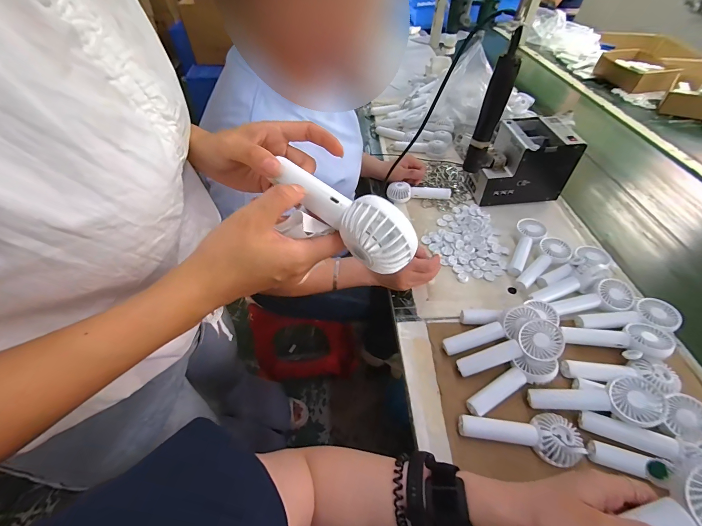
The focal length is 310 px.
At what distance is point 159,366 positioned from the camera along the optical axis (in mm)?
292

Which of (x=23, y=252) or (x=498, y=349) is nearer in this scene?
(x=23, y=252)

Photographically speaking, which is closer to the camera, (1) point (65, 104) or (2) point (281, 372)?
(1) point (65, 104)

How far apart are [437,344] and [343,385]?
2.395 feet

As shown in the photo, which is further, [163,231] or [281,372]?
[281,372]

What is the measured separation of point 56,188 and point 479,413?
0.47 metres

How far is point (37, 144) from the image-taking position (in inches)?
5.37

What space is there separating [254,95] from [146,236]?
305mm

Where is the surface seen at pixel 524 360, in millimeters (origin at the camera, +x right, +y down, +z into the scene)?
(247, 138, 440)

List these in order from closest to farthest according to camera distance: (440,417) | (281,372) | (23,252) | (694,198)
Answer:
(23,252) → (440,417) → (694,198) → (281,372)

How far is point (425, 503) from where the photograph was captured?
0.28 meters

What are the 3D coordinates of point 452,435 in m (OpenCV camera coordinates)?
(0.133, 0.227, 0.404)

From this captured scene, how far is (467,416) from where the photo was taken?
0.40 meters

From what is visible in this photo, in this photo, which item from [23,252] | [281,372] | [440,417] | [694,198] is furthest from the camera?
[281,372]

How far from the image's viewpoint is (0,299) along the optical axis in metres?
0.16

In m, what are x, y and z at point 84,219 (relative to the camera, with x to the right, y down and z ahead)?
(-0.137, -0.023, 0.159)

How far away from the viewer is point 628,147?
35.41 inches

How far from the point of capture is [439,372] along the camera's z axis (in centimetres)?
46.2

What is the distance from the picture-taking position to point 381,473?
11.94 inches

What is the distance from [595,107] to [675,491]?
3.933 ft

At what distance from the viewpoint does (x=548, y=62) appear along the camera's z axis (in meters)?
1.35

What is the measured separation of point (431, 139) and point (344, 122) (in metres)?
0.38

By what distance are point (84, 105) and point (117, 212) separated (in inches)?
2.13
